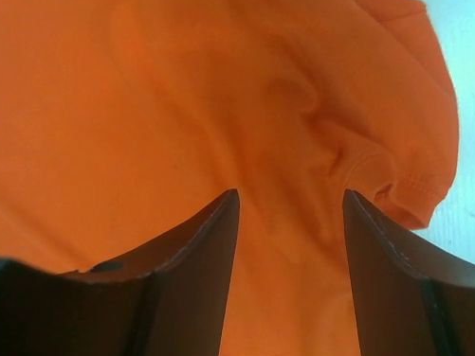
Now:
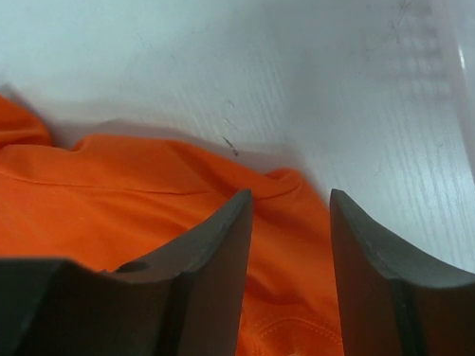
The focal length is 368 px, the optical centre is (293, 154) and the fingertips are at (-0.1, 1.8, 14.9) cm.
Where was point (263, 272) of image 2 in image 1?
[364, 102]
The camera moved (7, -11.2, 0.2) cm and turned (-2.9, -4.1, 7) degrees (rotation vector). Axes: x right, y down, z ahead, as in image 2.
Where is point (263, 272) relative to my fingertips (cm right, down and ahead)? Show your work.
Match in image 1: (364, 102)
Lens distortion: small
Without the rotation = (364, 102) rotated by (2.9, 4.1, -7) degrees = (384, 72)
Shift in y = 72 − 272 = -200 px
Pixels from centre = 72 − 154 = -82 px
Depth = (focal length × move down − pixels from centre × move ahead) / shift = (368 × (-11.2) − (-82) × 0.2) / (-200) = (-4121.6 − (-16.4)) / (-200) = -4105.2 / (-200) = 20.5 cm
Right of the camera = (x − centre x) × depth / focal length = (263 − 293) × 20.5 / 368 = -1.7 cm
Down from the camera = (y − centre y) × depth / focal length = (272 − 154) × 20.5 / 368 = 6.6 cm
Offset = (right, down, depth) − fingertips = (-1.7, 6.6, 20.5) − (-0.1, 1.8, 14.9) = (-1.6, 4.8, 5.6) cm
If I closed now, would that point be between the fingertips? no
